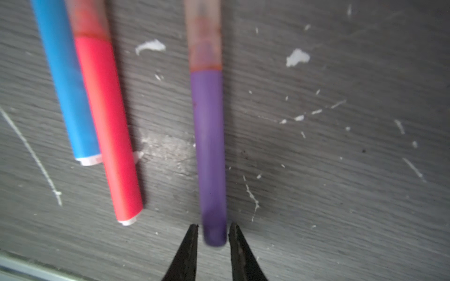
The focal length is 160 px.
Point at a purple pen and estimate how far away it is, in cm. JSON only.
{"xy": [202, 11], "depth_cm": 6.6}
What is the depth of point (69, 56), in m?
0.077
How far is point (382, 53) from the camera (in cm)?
7.5
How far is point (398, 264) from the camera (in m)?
0.105
